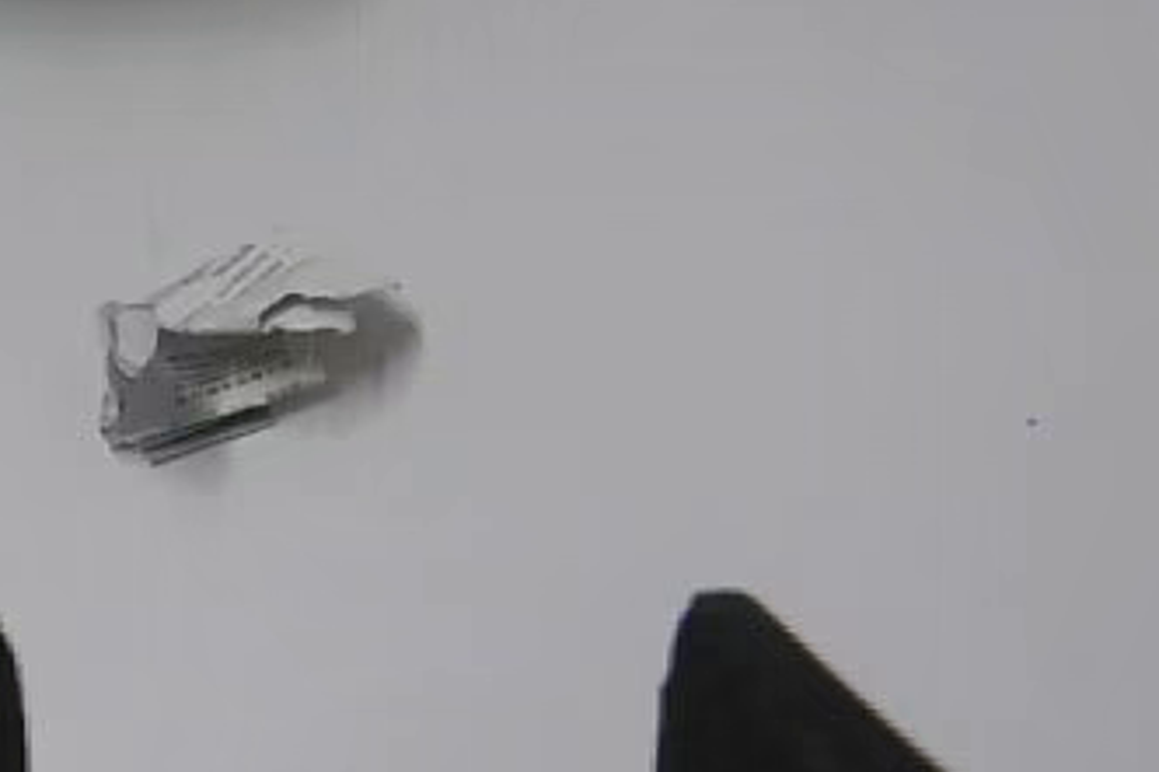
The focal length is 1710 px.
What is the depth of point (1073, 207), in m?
0.440
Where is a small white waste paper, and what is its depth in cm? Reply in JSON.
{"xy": [242, 337], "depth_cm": 40.8}
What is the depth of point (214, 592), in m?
0.385
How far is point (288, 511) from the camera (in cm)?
39.7
